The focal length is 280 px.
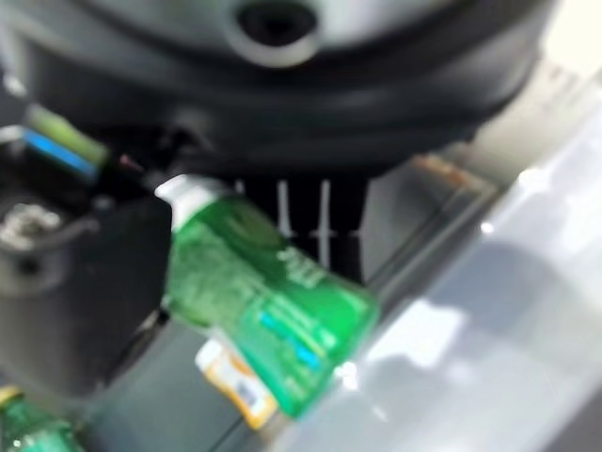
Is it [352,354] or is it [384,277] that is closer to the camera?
[352,354]

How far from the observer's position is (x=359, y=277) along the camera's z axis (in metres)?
0.118

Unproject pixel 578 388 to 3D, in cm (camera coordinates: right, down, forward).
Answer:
(5.7, 3.1, 5.7)

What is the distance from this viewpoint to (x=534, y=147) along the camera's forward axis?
0.340ft

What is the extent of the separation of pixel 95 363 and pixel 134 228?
0.034m

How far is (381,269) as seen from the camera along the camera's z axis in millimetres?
304

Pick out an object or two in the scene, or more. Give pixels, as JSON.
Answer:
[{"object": "small green bottle", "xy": [274, 312]}]

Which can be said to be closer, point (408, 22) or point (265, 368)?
point (408, 22)

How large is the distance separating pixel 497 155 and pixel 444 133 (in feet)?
0.255

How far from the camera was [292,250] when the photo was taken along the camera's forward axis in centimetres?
8.9

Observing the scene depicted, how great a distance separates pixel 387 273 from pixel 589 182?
24.3 centimetres

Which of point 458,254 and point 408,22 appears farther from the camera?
point 458,254

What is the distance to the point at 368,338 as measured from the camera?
0.268 feet

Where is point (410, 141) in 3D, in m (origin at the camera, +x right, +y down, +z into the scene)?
(0.022, -0.019, 0.057)

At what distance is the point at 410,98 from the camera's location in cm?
4.8

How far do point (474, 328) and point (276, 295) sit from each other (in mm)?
50

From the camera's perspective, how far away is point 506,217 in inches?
2.69

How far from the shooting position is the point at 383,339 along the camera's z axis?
0.071 metres
